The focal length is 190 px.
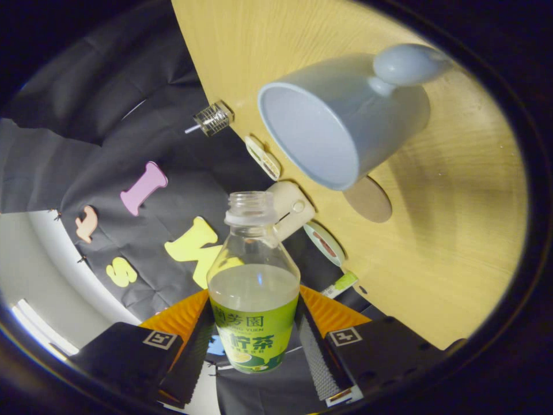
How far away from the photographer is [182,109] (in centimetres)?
66.4

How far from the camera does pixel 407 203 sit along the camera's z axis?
188 millimetres

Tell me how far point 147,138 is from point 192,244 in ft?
2.100

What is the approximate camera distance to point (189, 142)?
70.6 centimetres

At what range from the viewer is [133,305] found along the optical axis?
78.2cm

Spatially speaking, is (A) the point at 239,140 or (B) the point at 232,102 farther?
(A) the point at 239,140

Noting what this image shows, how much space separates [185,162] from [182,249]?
0.469 m

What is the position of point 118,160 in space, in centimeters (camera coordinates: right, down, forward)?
(-80.9, -29.3, 66.8)

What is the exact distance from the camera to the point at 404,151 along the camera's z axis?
14.2cm

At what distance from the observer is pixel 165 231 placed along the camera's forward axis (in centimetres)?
75.8

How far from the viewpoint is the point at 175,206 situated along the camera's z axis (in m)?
0.748

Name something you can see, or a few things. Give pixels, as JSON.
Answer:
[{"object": "bench", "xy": [457, 219]}]

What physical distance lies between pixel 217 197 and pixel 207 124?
0.380 meters

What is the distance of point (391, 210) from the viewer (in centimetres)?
22.5

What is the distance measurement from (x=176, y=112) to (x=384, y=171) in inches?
34.72

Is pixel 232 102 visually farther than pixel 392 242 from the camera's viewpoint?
Yes

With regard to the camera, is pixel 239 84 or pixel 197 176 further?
pixel 197 176

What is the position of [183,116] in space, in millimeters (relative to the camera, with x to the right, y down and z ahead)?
(-411, -489, 673)
